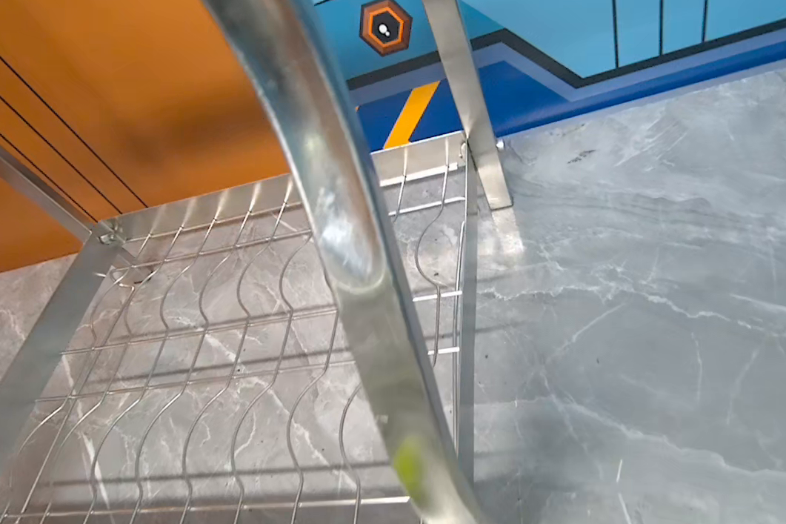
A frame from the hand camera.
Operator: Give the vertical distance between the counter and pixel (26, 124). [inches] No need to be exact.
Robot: Measured up from the counter, pixel (26, 124) is at 5 inches.
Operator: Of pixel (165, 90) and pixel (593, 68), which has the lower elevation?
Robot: The one that's lower is pixel (593, 68).
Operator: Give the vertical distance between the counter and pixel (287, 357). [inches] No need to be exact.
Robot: Pixel (287, 357) is 0 inches above the counter.
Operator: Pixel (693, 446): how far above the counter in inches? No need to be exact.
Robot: Relative to the counter, the height of pixel (693, 446) is 0 inches.
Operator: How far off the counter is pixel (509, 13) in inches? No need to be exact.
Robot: Pixel (509, 13) is 3 inches above the counter.
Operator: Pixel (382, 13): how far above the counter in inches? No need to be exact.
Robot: Pixel (382, 13) is 5 inches above the counter.
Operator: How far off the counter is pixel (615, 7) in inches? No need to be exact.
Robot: Pixel (615, 7) is 3 inches above the counter.
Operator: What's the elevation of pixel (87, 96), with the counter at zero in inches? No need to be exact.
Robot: Measured up from the counter, pixel (87, 96) is at 5 inches.
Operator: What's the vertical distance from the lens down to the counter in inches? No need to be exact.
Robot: The camera is 11 inches above the counter.
